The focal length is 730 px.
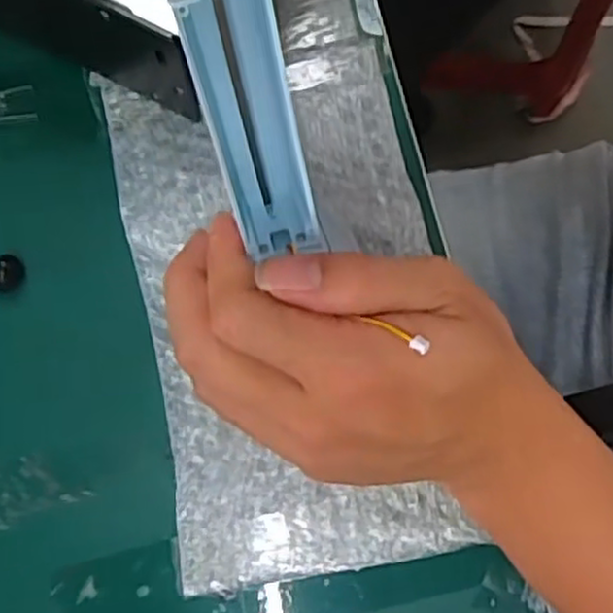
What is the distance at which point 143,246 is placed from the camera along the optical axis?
30.5cm

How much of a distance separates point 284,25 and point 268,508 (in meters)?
0.210

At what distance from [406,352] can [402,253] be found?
3.52 inches

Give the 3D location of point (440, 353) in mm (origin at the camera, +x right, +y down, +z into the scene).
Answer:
(41, 14, 226)

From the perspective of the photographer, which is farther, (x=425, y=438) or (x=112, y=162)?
(x=112, y=162)

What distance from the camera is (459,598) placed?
0.966ft

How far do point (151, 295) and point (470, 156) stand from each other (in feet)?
3.032

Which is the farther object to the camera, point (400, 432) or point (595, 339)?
point (595, 339)

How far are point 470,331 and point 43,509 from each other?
7.28 inches

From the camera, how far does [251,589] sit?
0.961 ft

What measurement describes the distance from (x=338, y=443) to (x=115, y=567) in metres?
0.118

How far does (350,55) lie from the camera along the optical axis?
32.8cm

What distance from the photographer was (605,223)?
0.455 m

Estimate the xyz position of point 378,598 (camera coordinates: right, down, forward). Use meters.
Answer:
(0.027, 0.112, 0.293)

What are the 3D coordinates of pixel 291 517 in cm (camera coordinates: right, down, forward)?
(-0.6, 8.3, 29.6)

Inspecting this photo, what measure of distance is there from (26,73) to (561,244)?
1.063 feet

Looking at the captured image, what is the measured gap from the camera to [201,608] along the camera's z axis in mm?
290

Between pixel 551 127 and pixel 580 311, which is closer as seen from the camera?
pixel 580 311

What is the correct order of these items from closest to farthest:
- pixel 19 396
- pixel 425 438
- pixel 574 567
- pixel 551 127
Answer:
pixel 425 438, pixel 574 567, pixel 19 396, pixel 551 127

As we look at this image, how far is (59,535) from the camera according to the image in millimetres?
296

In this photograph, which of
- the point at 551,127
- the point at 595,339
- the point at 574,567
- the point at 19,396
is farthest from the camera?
the point at 551,127

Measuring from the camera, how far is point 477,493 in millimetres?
267

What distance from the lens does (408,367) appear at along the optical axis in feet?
0.733
